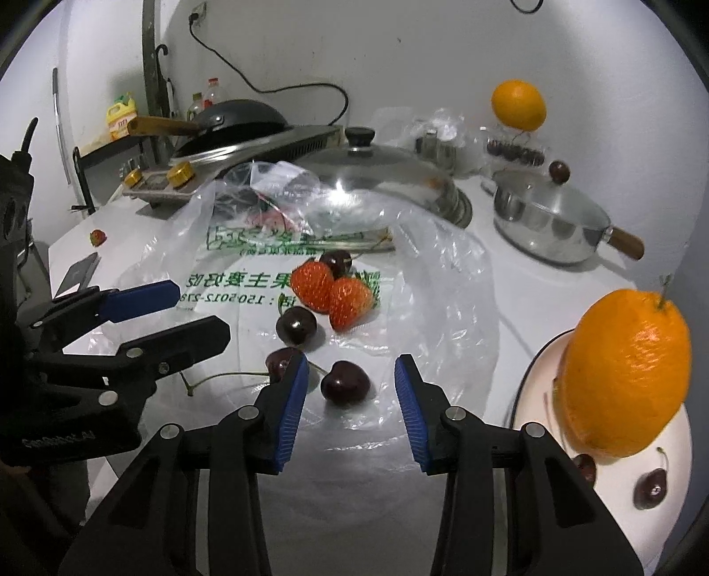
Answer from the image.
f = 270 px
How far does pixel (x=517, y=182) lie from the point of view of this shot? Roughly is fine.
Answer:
10 inches.
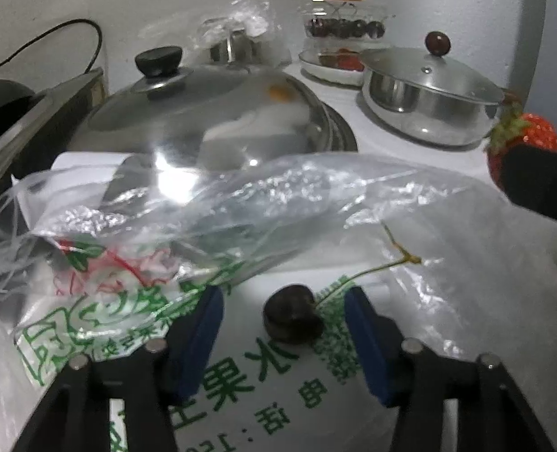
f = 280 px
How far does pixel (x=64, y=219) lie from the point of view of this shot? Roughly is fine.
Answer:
4 inches.
